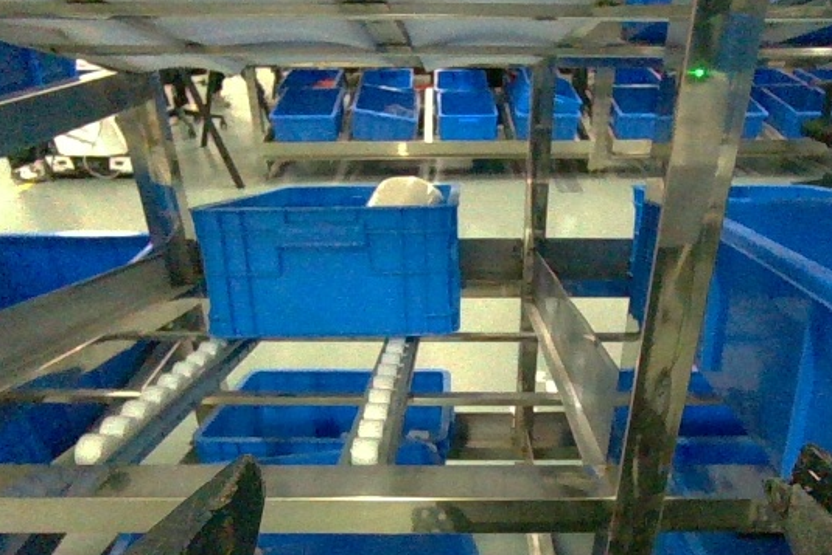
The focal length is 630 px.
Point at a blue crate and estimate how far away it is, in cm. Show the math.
Location: (300, 260)
Edge pixels: (203, 263), (457, 258)
Size in pixels = sqrt((457 - 203)**2 + (263 - 258)**2) = 254 px
Actual size ~ 30.5 cm
Distance from the camera = focal length * actual size / size in pixels = 630 * 30.5 / 254 = 75.6 cm
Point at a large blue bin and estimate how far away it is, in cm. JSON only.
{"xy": [829, 336], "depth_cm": 40.1}
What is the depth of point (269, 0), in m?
0.518
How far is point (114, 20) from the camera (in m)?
0.576
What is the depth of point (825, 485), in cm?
9.2
